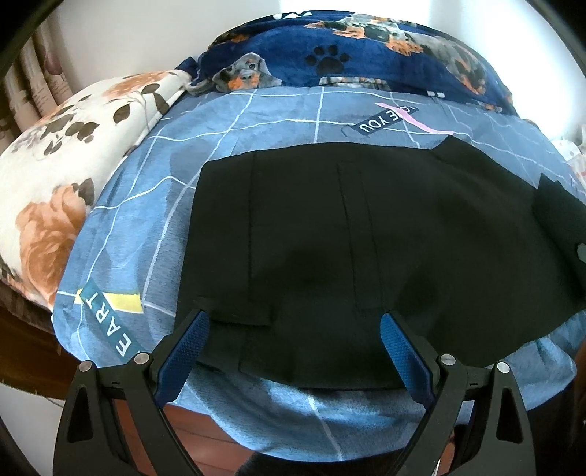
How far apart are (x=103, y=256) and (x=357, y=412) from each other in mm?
274

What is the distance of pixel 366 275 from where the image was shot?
0.426ft

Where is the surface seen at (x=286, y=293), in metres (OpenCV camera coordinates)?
(-0.004, 0.027, 0.128)

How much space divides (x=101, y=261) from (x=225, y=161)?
0.179 m

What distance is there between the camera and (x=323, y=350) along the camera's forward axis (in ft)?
0.373

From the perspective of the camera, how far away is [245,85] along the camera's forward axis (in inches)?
13.48

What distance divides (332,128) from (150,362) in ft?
0.947

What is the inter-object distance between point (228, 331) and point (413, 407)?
118 millimetres

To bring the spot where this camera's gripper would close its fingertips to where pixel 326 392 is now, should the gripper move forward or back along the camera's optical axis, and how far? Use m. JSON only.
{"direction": "back", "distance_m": 0.025}

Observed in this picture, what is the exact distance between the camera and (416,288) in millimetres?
126

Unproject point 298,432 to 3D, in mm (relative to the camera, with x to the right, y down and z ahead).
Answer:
(3, 112, 102)

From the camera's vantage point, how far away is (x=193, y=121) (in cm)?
29.5

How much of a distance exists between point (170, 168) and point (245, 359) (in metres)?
0.202

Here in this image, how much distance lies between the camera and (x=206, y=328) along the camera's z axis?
0.105 metres

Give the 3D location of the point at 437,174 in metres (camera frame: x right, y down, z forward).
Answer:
(0.130, -0.067, 0.167)

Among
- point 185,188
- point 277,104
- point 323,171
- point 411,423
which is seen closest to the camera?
point 411,423

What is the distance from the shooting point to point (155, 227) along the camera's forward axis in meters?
0.165

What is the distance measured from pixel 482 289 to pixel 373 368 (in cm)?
10.2

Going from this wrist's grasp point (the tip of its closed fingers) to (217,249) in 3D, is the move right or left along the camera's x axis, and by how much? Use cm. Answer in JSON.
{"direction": "left", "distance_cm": 4.9}

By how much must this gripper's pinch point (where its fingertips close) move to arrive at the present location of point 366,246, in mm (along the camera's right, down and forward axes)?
(46, -35, 6)

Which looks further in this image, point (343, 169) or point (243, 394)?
point (343, 169)

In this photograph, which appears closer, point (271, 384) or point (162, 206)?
point (271, 384)

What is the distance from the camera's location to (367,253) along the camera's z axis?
0.443 feet

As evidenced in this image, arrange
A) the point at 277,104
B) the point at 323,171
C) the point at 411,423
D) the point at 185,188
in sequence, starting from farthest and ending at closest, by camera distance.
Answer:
the point at 277,104 → the point at 185,188 → the point at 323,171 → the point at 411,423

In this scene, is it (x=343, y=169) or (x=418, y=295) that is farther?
(x=343, y=169)

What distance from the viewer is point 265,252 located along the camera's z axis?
13.8 centimetres

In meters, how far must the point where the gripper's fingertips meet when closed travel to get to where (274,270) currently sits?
0.025
